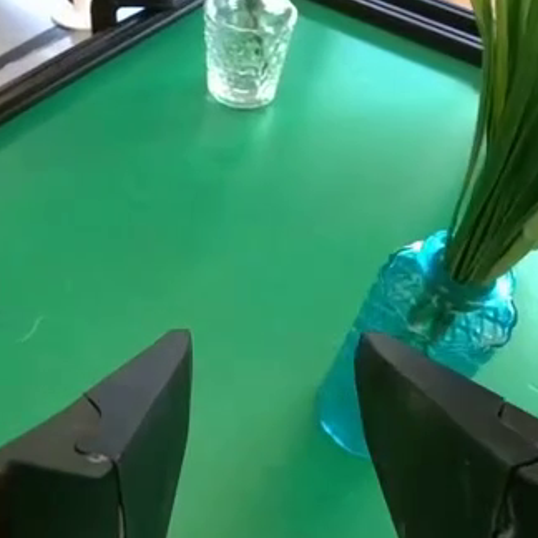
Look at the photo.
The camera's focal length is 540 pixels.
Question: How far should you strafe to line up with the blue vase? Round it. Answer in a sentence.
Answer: Taken left-right from the claw, the blue vase is located 0.08 m to the right.

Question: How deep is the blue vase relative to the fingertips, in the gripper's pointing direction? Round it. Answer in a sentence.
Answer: In the gripper's forward direction, the gap from the tips to the blue vase measures 0.09 m.

